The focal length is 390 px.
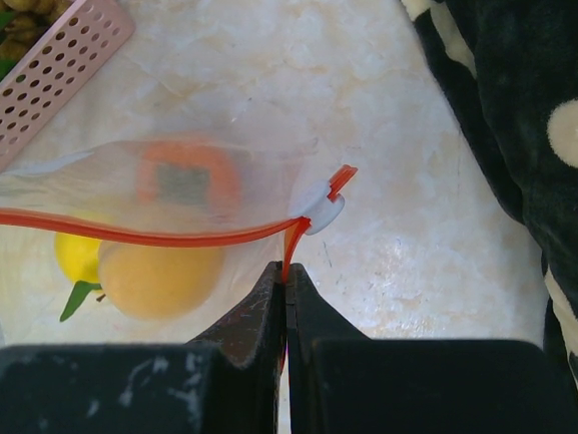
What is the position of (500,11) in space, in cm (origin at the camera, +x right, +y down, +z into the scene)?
(13.5, -13.2, 24.5)

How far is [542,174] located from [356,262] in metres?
0.17

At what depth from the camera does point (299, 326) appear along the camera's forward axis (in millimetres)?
85

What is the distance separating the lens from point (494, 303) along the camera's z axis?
35.4 cm

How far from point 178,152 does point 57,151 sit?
0.12 m

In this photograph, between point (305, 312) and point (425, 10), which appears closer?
point (305, 312)

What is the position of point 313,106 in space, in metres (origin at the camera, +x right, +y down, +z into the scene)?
(0.022, -0.100, 0.356)

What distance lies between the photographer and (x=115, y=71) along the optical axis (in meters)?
0.36

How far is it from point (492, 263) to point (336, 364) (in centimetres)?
36.6

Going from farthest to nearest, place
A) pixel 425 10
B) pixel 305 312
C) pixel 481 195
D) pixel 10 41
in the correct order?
pixel 481 195, pixel 425 10, pixel 10 41, pixel 305 312

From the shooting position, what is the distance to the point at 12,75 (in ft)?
0.93

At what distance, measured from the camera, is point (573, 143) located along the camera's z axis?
0.22 meters

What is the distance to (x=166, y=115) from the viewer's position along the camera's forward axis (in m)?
0.36

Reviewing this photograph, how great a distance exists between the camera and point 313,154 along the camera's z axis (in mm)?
357

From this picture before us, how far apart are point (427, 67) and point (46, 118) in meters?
0.35

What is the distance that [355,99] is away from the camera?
35.3cm

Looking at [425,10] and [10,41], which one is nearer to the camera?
[10,41]
